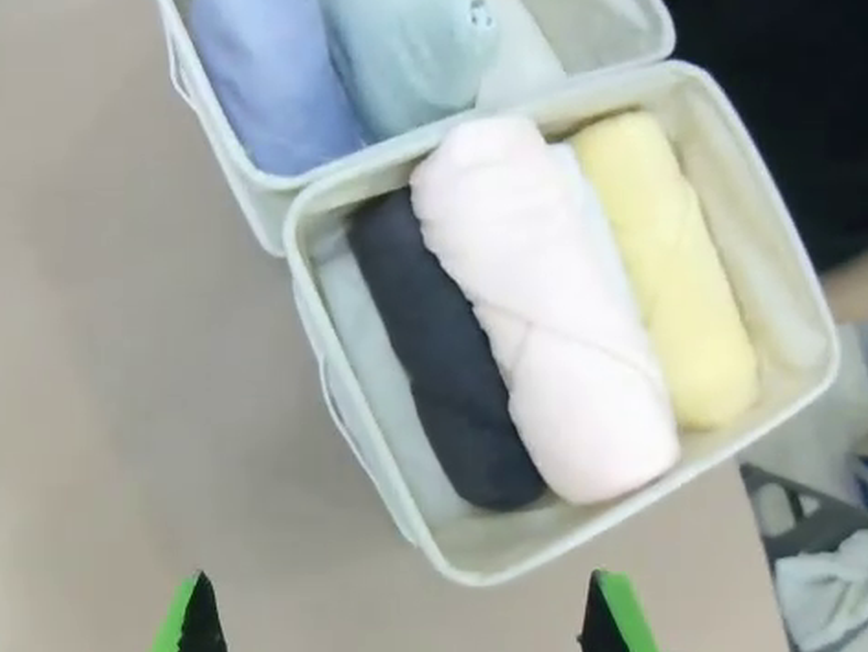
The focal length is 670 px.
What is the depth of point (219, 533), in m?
0.447
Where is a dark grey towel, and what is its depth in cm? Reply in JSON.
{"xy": [443, 360], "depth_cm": 38.8}
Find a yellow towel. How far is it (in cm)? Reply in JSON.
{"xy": [663, 267], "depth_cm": 40.4}
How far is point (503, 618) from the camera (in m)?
0.467
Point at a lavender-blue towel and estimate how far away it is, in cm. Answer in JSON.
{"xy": [261, 56], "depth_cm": 35.0}
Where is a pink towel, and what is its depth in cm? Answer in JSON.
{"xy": [544, 305], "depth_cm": 33.2}
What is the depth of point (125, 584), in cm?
43.9
